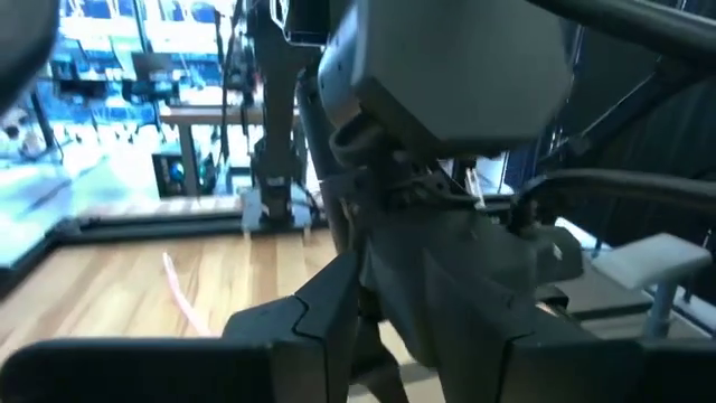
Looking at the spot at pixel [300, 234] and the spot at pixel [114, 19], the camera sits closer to the spot at pixel [300, 234].
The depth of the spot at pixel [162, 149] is 249 cm.
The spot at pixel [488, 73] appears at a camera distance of 12 cm.
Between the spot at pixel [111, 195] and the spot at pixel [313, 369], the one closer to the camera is the spot at pixel [313, 369].
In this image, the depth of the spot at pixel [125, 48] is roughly 362 cm.
